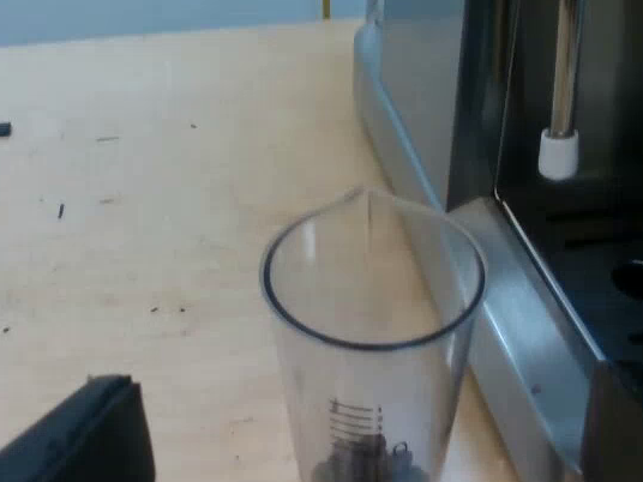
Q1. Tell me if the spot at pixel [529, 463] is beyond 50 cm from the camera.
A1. no

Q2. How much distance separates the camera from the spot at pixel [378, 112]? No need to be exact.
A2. 37 cm

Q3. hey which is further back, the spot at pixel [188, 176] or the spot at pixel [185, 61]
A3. the spot at pixel [185, 61]

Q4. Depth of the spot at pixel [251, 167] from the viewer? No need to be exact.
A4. 41 cm

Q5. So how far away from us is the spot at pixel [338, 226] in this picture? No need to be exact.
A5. 19 cm

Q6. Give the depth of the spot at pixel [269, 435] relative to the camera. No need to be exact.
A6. 27 cm

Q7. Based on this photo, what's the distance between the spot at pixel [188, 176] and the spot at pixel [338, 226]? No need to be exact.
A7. 23 cm

